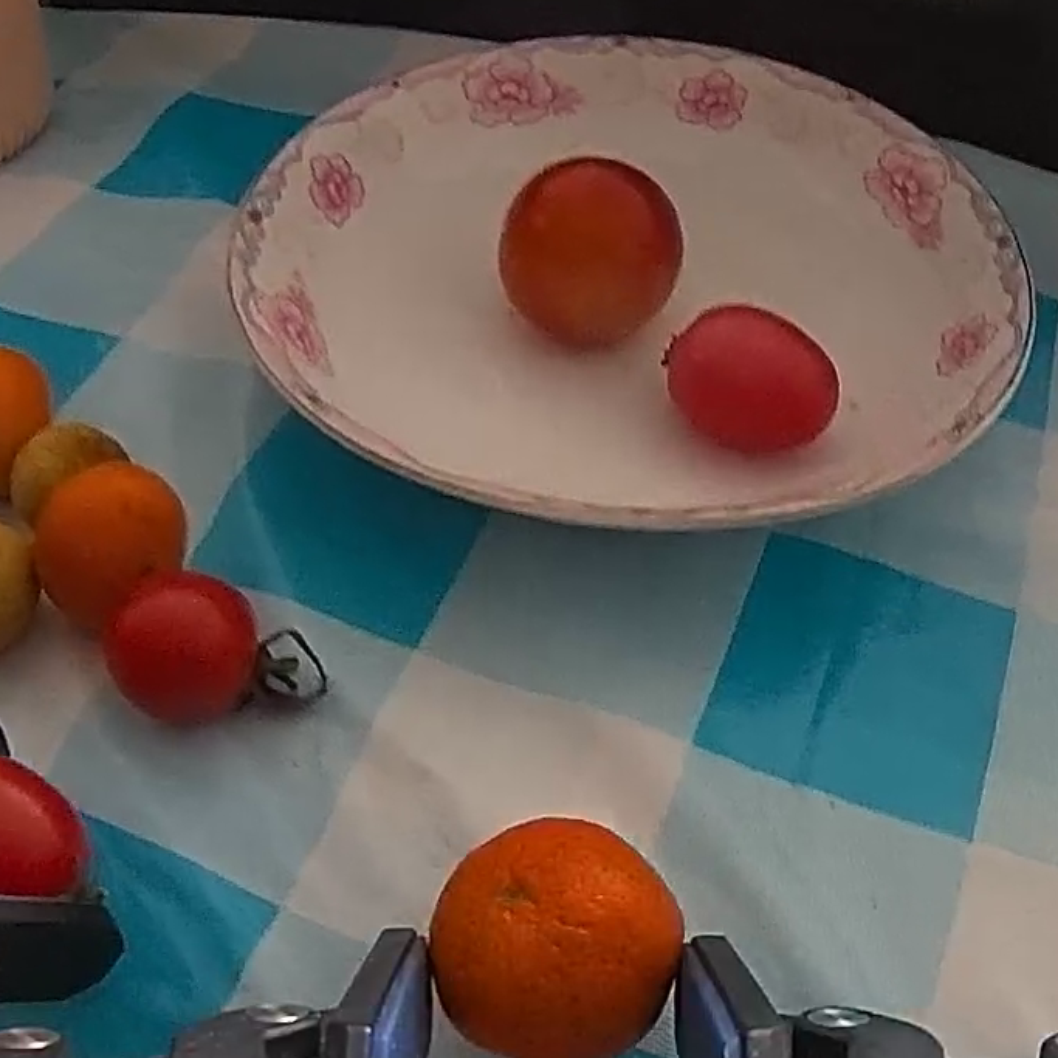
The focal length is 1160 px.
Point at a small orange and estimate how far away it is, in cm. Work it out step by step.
Pixel: (558, 936)
Edge pixels: (506, 1057), (605, 825)
Apparent size = √((605 - 506)² + (1057 - 825)²) = 252 px
Physical size ≈ 3.1 cm
Depth = focal length × physical size / apparent size = 1160 × 3.1 / 252 = 14.3 cm
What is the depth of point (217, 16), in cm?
34.8
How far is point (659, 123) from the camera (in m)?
0.286
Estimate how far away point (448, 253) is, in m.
0.265
